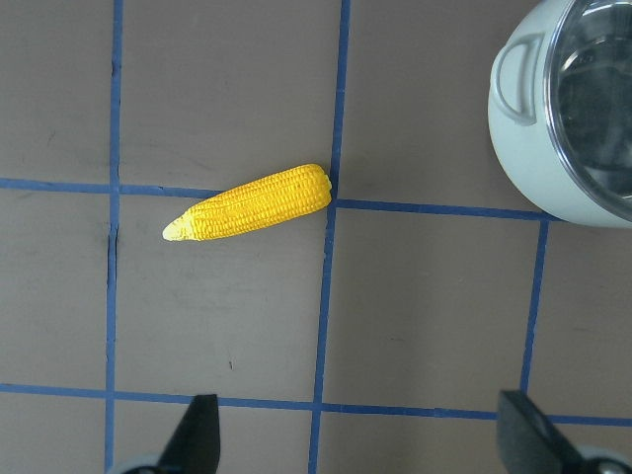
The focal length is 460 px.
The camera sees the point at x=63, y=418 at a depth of 53.2 cm.
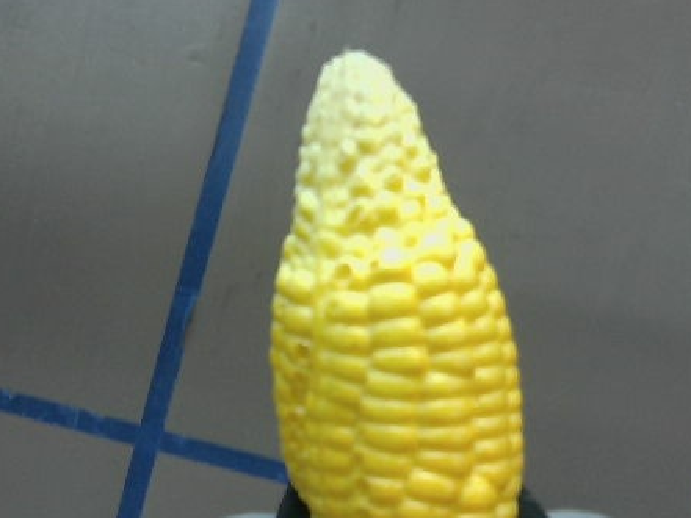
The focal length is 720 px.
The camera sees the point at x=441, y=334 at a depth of 11.1 cm.
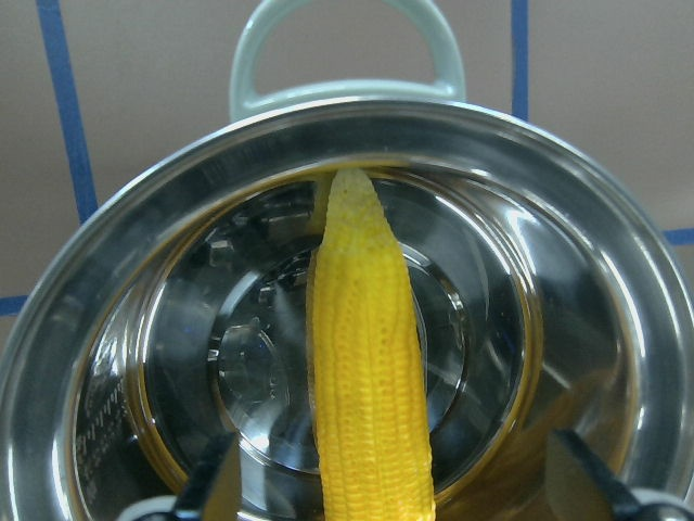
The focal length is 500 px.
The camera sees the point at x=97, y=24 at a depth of 24.2 cm.
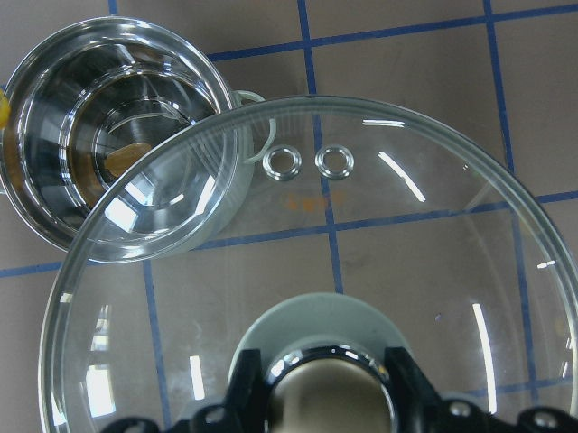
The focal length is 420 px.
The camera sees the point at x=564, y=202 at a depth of 53.3 cm.
